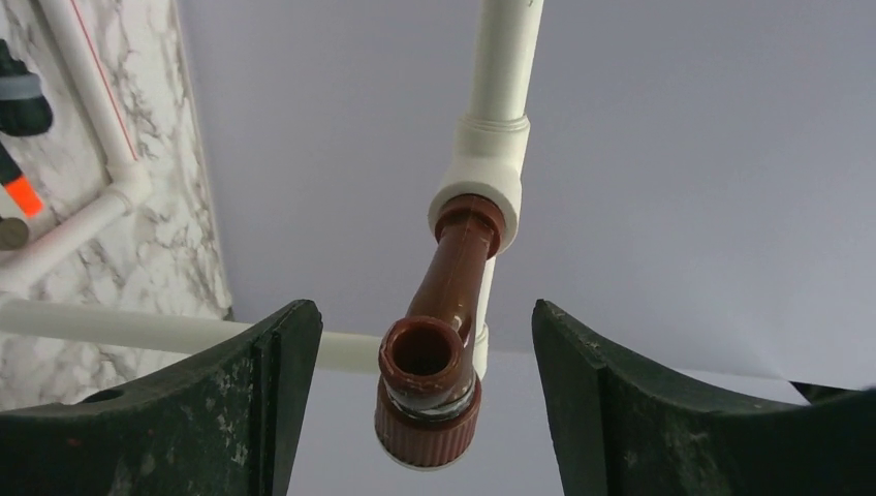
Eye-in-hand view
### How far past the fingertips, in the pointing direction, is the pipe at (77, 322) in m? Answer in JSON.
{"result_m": 0.079}

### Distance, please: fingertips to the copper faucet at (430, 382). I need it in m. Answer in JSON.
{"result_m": 0.046}

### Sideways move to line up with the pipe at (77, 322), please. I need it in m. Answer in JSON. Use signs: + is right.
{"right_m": -0.248}

